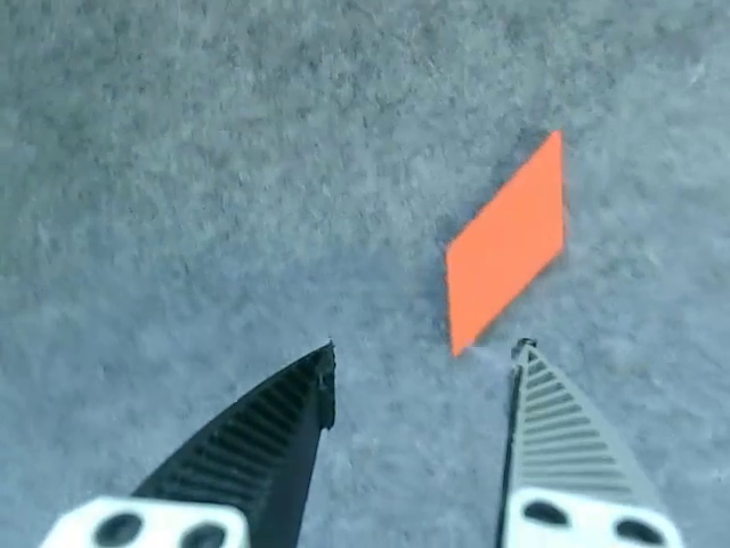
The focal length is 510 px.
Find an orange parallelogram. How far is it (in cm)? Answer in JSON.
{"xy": [508, 242], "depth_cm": 15.8}
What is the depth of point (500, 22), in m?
0.158
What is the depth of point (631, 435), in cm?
16.6
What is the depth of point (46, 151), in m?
0.195
